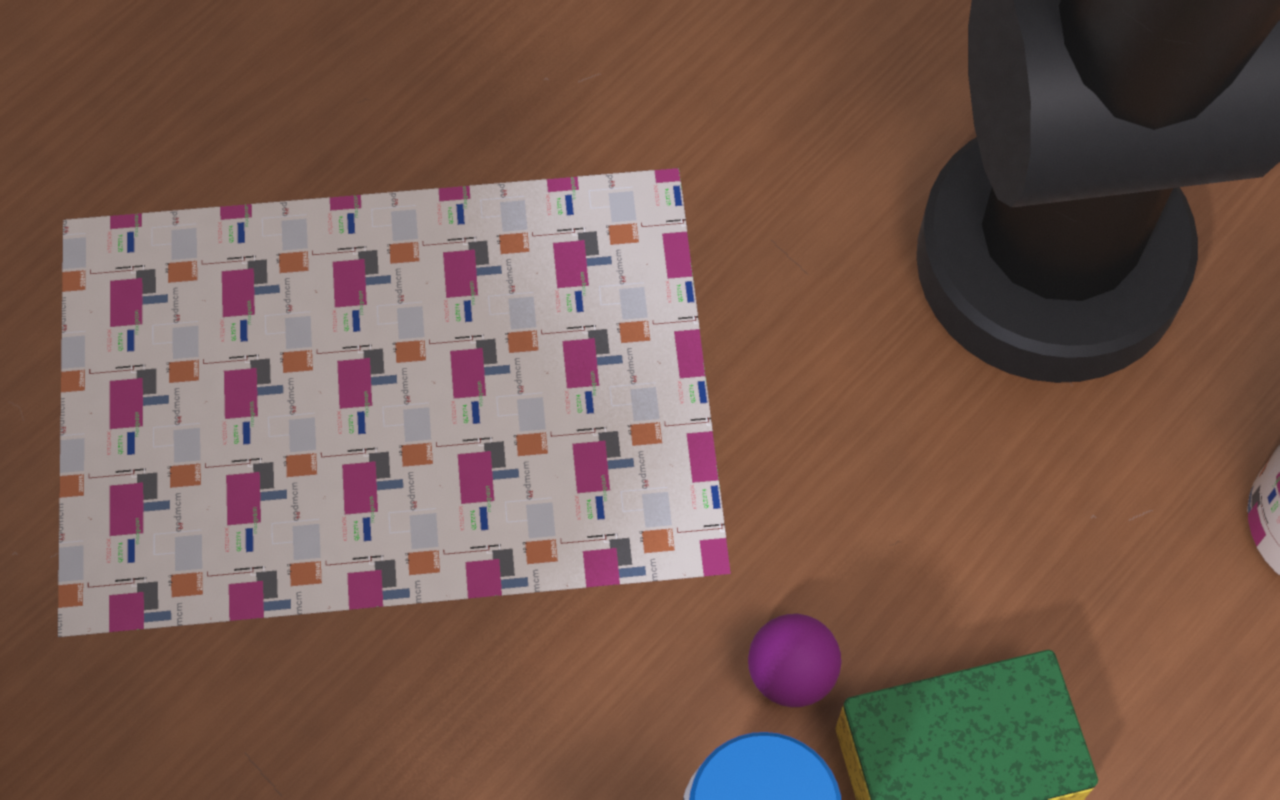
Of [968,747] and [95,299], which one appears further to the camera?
[95,299]

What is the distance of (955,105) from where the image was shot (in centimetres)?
103.8

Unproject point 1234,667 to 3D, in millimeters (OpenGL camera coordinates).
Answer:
(260, -117, -919)

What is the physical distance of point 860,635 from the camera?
0.924m

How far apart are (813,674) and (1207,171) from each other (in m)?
0.260

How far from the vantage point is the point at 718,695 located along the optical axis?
91.2cm

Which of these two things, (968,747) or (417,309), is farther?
(417,309)

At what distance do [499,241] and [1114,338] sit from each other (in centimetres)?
29.1

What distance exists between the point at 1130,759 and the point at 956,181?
0.275 metres

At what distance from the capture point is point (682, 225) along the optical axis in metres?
1.008

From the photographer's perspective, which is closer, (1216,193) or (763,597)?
(763,597)

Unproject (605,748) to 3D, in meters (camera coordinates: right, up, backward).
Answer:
(-0.015, -0.150, -0.902)

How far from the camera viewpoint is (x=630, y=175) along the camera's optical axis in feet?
3.345

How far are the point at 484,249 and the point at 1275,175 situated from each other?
386 mm

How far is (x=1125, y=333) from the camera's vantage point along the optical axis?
947mm

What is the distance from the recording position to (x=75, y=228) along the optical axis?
100.5 cm

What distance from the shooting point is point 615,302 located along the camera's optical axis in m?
0.991
